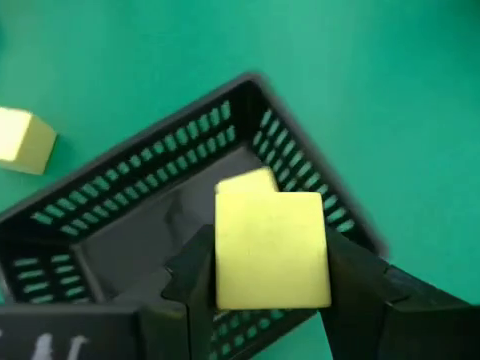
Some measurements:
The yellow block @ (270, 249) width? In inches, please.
1.2
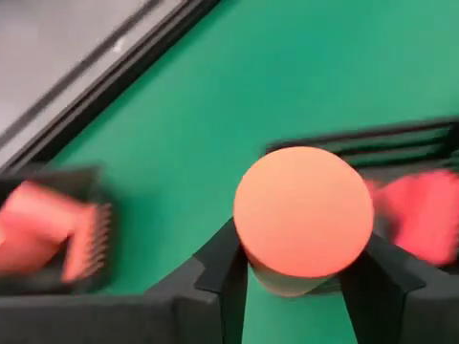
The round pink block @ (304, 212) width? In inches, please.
1.3
